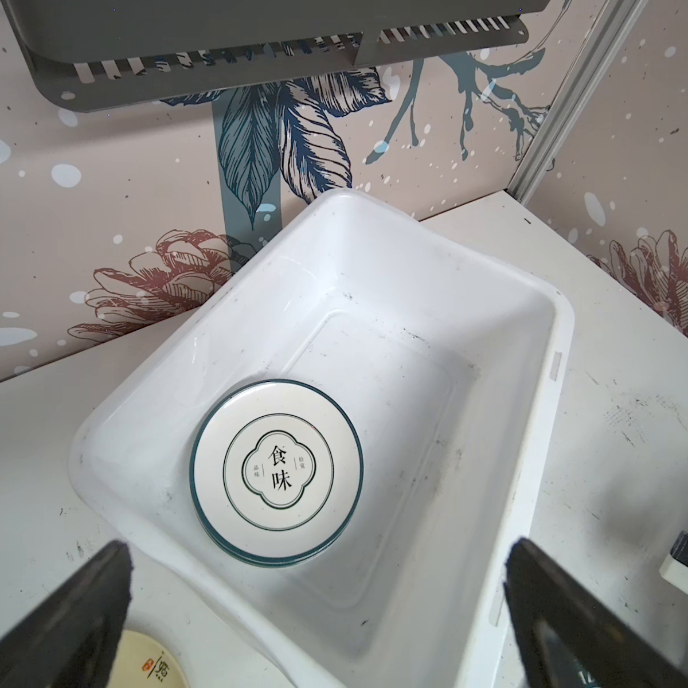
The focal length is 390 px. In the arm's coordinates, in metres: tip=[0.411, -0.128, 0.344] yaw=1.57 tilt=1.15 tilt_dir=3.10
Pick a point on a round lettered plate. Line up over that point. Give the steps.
Round lettered plate: pixel (275, 464)
Spot straight below the gripper: (285, 626)
Error right in the picture ≈ -0.012 m
Error up in the picture ≈ 0.142 m
Picture right, in the arm's axes = (cos(yaw), sin(yaw)) = (cos(1.57), sin(1.57)) = (0.001, 1.000)
Picture up, in the arm's axes = (-sin(yaw), cos(yaw)) = (-1.000, 0.001)
Move = error right × picture right + error up × picture up = -0.012 × (0.001, 1.000) + 0.142 × (-1.000, 0.001) = (-0.142, -0.012) m
Target = tip + move = (0.411, -0.128) + (-0.142, -0.012) = (0.269, -0.140) m
Distance to move = √((-0.142)² + (-0.012)²) = 0.143 m
Already lined up (within 0.02 m)? 0.143 ≥ 0.02, so no
